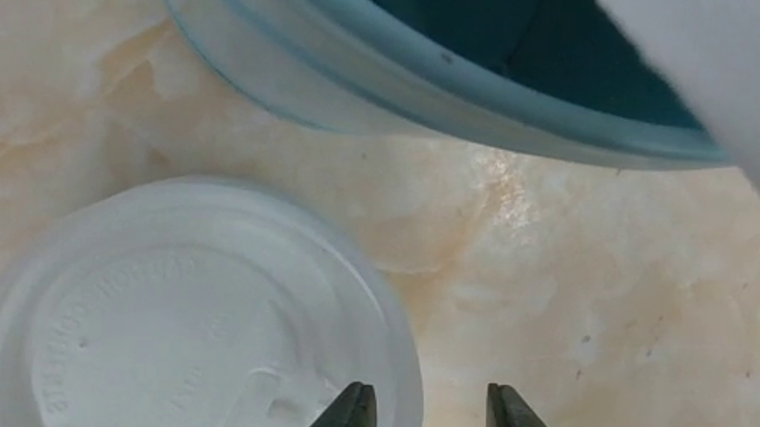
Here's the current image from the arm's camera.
(1) Looking at the gripper, is the white lid at (177, 330) off to its left or its right? Return JSON.
Solution: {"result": "left"}
(2) Would a 0.03 m advance of the TCP along its approach vector fall short of the white lid at (177, 330)? Return JSON.
Solution: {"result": false}
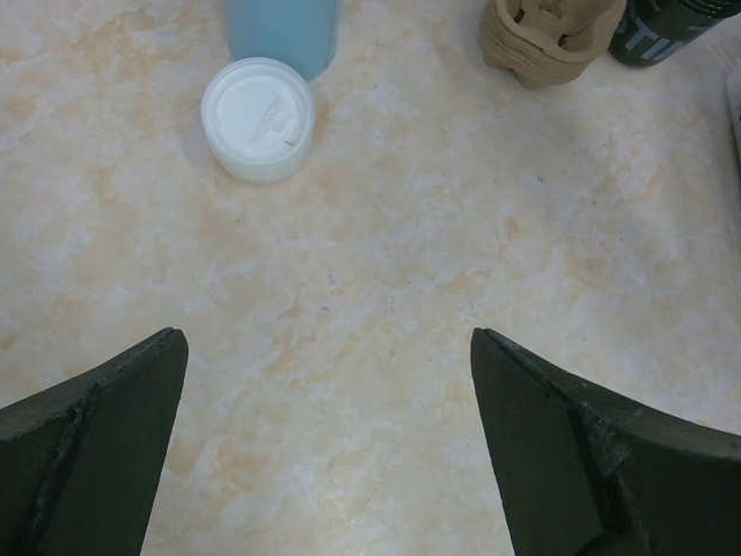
(3) Looking at the gripper, is the white lid at (258, 104) off to its left or its right? Return JSON.
Solution: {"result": "left"}
(4) Would a 0.21 m advance of the TCP along its approach vector fall short of the white lid at (258, 104)? Return JSON.
Solution: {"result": true}
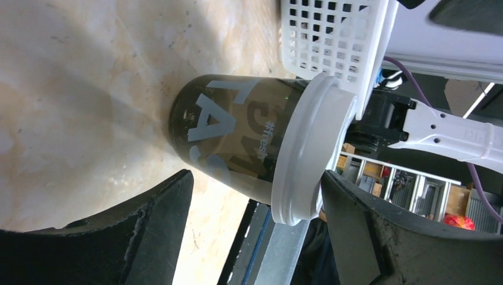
(5) Looking at the gripper, is the round white plastic lid at (325, 108) off to its left or its right? Return JSON.
Solution: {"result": "right"}
